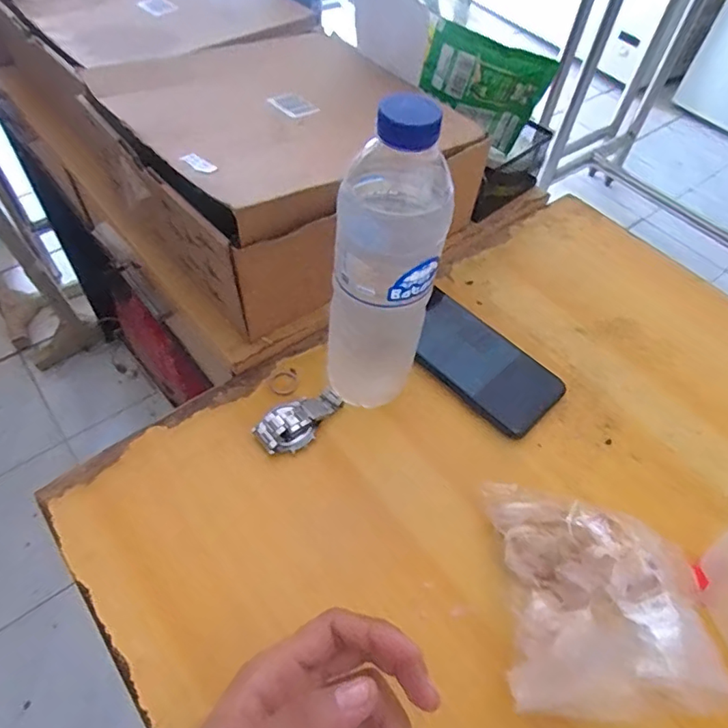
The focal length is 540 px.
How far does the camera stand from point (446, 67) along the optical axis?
0.494m

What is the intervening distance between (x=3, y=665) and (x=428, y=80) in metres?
1.131

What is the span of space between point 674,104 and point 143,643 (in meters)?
2.629

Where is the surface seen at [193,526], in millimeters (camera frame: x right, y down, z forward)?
(-112, 107, 353)

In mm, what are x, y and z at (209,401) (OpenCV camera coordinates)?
(-118, 28, 409)

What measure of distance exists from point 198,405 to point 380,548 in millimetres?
172

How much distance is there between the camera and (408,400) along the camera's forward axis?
1.376 feet

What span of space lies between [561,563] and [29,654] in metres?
1.007

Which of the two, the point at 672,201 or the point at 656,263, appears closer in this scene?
the point at 656,263

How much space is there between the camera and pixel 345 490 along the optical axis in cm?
38.3

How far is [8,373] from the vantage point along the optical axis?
1.281m

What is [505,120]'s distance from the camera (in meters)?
0.521

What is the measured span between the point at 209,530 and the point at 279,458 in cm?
6.7

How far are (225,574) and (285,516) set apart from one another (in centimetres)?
5.2

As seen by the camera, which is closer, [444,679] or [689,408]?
[444,679]

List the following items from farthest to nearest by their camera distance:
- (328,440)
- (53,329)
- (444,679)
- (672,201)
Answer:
(672,201)
(53,329)
(328,440)
(444,679)

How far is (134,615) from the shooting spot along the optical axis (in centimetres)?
32.2

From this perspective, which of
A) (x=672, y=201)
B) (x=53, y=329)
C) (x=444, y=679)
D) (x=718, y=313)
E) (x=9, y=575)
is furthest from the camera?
(x=672, y=201)

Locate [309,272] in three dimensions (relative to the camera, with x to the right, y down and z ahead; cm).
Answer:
(-4.3, -7.1, 41.8)

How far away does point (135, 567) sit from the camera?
337 millimetres

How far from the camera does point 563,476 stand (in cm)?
39.7

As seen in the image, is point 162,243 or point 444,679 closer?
point 444,679

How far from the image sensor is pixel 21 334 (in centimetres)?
132.5
